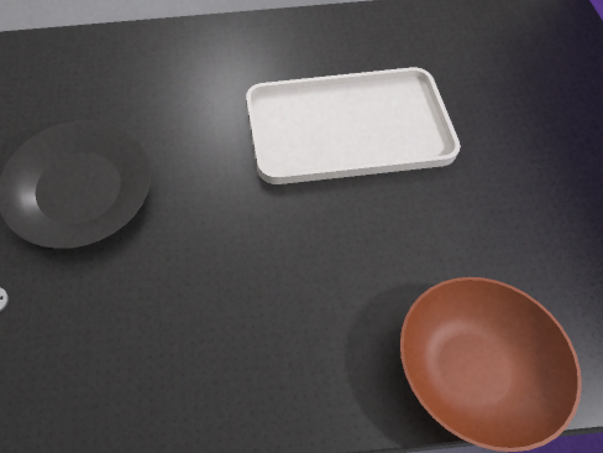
What's the distance to the bowl at column 491, row 364 from the camera position?
1. 15 in 2. 22 in
Answer: 2
Distance of the tray at column 349, row 125 from the lens?
1. 19 in 2. 39 in 3. 27 in 4. 57 in
Answer: 3
Which is farther away in this picture, the plate at column 74, row 183 or the spot at pixel column 377, row 93?
1. the plate at column 74, row 183 2. the spot at pixel column 377, row 93
Answer: 2
